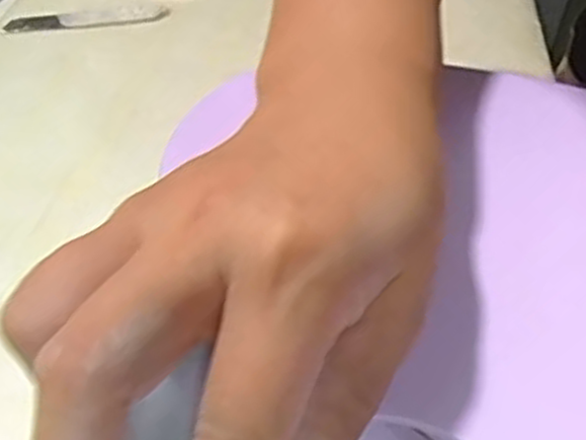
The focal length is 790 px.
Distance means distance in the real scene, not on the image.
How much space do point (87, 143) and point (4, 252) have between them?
84 millimetres

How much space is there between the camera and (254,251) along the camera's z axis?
0.15 metres

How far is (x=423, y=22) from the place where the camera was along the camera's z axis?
22.5cm

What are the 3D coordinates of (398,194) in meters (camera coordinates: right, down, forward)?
(0.022, -0.006, 0.176)

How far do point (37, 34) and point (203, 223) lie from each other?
358 millimetres

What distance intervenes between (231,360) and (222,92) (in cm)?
15.2

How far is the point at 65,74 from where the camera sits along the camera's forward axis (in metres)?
0.44

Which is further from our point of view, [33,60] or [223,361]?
[33,60]

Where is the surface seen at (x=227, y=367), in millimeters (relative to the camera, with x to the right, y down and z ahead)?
(-13, 29, 156)

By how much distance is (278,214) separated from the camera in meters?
0.16

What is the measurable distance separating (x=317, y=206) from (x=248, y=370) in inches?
1.41

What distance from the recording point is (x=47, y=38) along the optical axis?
0.47 metres

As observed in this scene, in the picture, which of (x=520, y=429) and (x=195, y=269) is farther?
(x=520, y=429)

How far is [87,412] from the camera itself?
137 millimetres

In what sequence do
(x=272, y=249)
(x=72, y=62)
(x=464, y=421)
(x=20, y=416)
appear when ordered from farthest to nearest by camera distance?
1. (x=72, y=62)
2. (x=20, y=416)
3. (x=464, y=421)
4. (x=272, y=249)

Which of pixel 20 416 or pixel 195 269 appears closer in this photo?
pixel 195 269

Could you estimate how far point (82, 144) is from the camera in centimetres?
38.8

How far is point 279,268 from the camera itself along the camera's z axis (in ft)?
0.50

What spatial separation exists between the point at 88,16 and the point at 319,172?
365 millimetres

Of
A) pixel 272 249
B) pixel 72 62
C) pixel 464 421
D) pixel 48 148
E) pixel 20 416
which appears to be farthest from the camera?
pixel 72 62

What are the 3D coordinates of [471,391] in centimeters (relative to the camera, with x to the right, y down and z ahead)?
(4.3, 4.2, 20.1)

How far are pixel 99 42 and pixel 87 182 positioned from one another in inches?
5.63

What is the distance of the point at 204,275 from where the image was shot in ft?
0.51
